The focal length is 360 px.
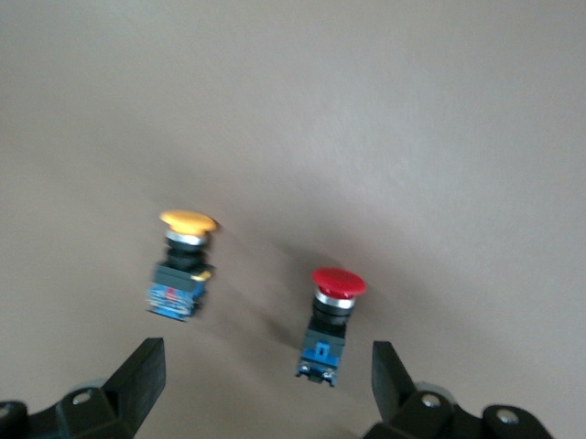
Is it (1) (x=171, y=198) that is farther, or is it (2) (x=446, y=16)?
(1) (x=171, y=198)

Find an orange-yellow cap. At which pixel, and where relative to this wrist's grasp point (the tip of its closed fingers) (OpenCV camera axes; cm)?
(187, 222), offset (-6.9, -5.8, 9.8)

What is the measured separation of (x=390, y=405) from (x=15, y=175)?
36.4cm

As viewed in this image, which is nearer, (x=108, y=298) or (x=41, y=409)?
(x=108, y=298)

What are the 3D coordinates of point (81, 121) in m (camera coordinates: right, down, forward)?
(-0.184, -0.086, 0.303)

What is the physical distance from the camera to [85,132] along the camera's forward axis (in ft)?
0.99

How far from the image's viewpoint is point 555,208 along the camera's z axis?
24.8 centimetres

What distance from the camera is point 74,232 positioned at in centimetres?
31.3

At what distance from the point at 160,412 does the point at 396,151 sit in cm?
30.2

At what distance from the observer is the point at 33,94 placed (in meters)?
0.31

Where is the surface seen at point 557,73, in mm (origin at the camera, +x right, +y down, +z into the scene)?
(179, -101, 240)

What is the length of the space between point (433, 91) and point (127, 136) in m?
0.25

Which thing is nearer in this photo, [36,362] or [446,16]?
[446,16]

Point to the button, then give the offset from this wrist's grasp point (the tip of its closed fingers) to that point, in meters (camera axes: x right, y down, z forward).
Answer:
(330, 320), offset (0.035, 0.011, 0.086)

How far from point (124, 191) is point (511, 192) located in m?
0.30

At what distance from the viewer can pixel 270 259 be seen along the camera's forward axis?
286mm

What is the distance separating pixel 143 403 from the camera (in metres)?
0.13

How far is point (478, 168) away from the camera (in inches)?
9.98

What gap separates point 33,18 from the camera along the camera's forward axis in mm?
302
